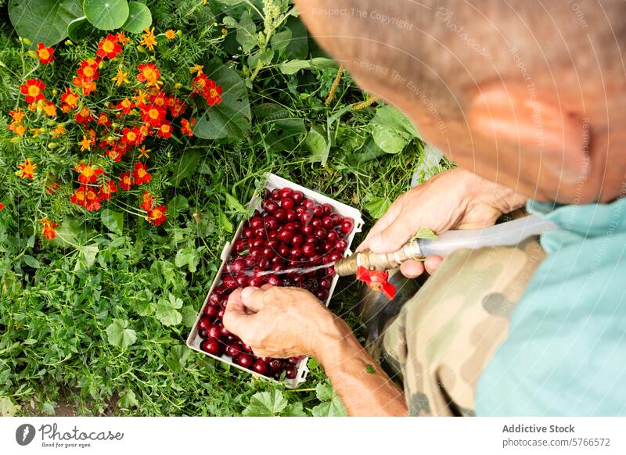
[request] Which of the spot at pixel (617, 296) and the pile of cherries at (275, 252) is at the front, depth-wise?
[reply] the spot at pixel (617, 296)
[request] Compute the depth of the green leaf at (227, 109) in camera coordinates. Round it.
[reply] 91 cm
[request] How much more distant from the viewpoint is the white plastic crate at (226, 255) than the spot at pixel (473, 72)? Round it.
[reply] 29 cm
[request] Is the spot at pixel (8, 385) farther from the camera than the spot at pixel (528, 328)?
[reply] yep
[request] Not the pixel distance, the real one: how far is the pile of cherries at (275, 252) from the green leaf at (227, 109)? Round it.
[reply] 19 cm
